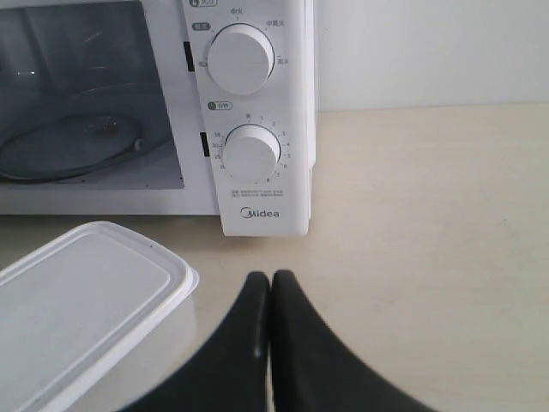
[request] To hide the white plastic container located at (82, 300), which half of the photo should you cover, the left or right?
[reply] left
[request] Is the white plastic container located at (82, 300)'s pixel x-coordinate greater than half the image width?
[reply] no
